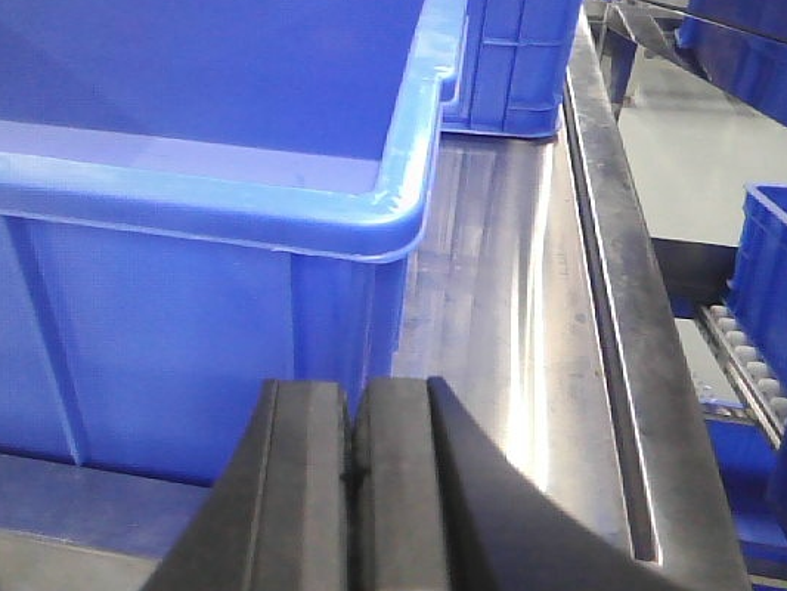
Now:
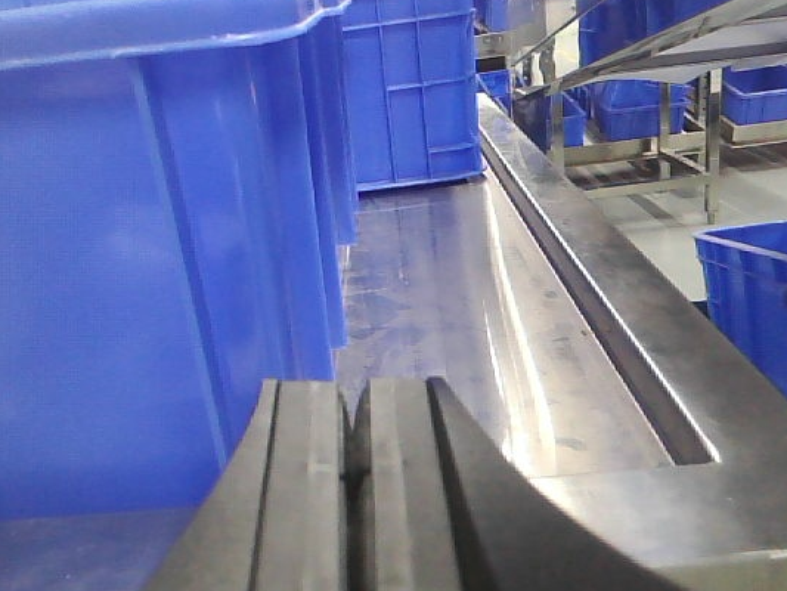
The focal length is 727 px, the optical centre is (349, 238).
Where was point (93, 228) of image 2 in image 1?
[230, 326]
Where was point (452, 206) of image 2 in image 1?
[516, 169]
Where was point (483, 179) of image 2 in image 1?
[554, 140]
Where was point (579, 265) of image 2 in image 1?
[611, 305]
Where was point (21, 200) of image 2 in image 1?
[179, 299]
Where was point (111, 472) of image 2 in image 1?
[211, 463]
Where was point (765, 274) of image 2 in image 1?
out of view
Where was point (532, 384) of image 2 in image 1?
[540, 422]
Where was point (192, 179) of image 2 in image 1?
[312, 315]
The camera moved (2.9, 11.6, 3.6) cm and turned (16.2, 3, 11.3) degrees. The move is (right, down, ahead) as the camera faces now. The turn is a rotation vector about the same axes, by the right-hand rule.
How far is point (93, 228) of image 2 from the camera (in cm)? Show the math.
In image 1: (230, 326)
Lens distortion: small
Corrected for the turn = (230, 326) rotated by (-16.2, -3, -11.3) degrees = (222, 578)
Disparity in y = 578 - 228 = 350 px
Pixels from centre = 578 - 238 = 340 px
Depth = (focal length × move down - pixels from centre × move ahead) / disparity = (727 × 11.6 - 340 × 3.6) / 350 = (8433.2 - 1224) / 350 = 7209.2 / 350 = 20.6 cm
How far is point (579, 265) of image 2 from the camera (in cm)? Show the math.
In image 1: (611, 305)
Lens distortion: small
Corrected for the turn = (611, 305) rotated by (-16.2, -3, -11.3) degrees = (612, 466)
Disparity in y = 466 - 265 = 201 px
Pixels from centre = 466 - 238 = 228 px
Depth = (focal length × move down - pixels from centre × move ahead) / disparity = (727 × 11.6 - 228 × 3.6) / 201 = (8433.2 - 820.8) / 201 = 7612.4 / 201 = 37.9 cm
